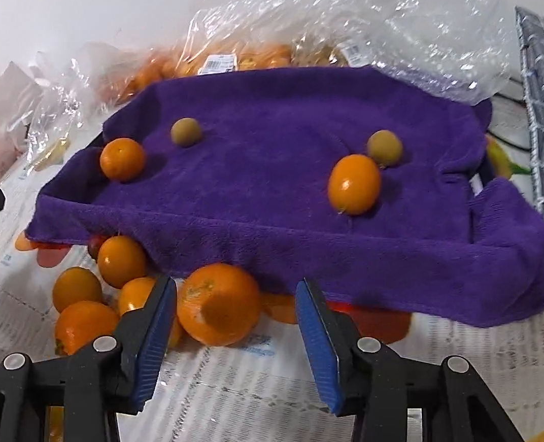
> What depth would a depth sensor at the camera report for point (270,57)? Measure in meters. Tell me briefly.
0.340 meters or so.
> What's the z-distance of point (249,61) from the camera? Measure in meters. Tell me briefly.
0.338 meters or so.
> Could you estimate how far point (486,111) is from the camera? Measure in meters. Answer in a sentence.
It's 0.215 meters away.
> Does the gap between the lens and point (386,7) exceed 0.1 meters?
Yes.
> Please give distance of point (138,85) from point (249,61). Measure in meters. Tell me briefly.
0.177 meters
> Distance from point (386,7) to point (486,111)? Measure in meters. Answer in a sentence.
That's roughly 0.151 meters.
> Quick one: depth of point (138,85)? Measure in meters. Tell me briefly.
Maybe 0.394 meters.
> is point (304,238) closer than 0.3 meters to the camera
Yes.
